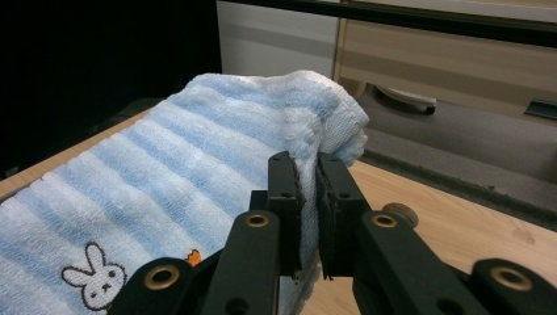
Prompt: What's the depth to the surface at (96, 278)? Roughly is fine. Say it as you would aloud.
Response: Ten centimetres

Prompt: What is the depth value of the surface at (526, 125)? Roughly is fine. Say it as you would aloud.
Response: One hundred sixty-seven centimetres

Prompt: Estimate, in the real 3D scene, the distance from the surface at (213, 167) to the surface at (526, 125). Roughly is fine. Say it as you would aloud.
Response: Two hundred fifteen centimetres

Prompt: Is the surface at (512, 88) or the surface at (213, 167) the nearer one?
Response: The surface at (213, 167)

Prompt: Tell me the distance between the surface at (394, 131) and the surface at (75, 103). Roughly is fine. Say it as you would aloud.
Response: One hundred sixty-four centimetres

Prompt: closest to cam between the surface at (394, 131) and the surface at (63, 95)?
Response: The surface at (63, 95)

